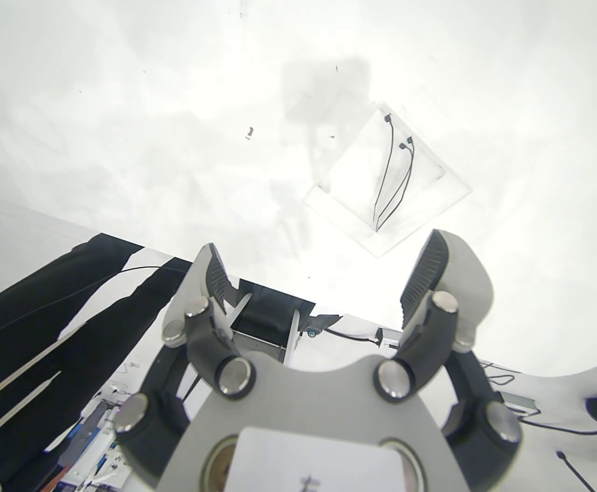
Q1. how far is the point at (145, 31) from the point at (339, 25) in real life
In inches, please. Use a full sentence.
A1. The point at (339, 25) and the point at (145, 31) sit about 6.0 inches from each other.

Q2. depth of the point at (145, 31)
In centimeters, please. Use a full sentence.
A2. The camera is separated from the point at (145, 31) by 16.4 centimeters.

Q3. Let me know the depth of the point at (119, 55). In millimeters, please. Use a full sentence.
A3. The distance between the lens and the point at (119, 55) is 176 millimeters.

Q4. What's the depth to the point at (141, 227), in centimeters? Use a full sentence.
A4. In camera coordinates, the point at (141, 227) has a depth of 28.7 centimeters.

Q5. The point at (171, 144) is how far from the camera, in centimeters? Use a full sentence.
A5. The point at (171, 144) appears at a camera distance of 21.2 centimeters.

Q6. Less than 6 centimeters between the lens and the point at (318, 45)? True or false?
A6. false

